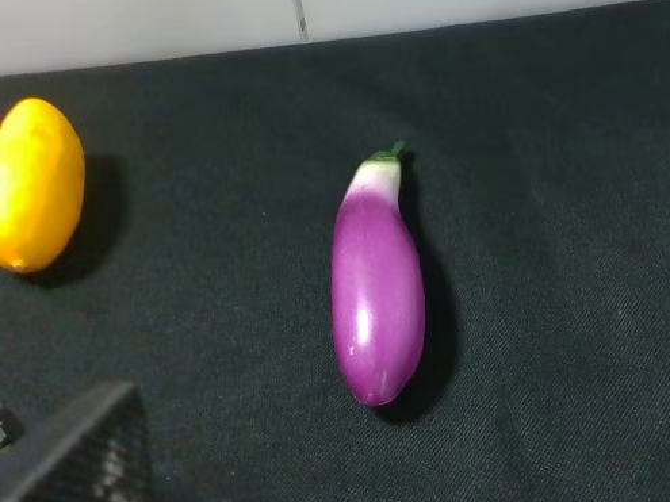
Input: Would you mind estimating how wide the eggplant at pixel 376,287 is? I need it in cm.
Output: 4.8 cm
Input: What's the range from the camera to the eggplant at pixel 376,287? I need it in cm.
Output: 41.8 cm
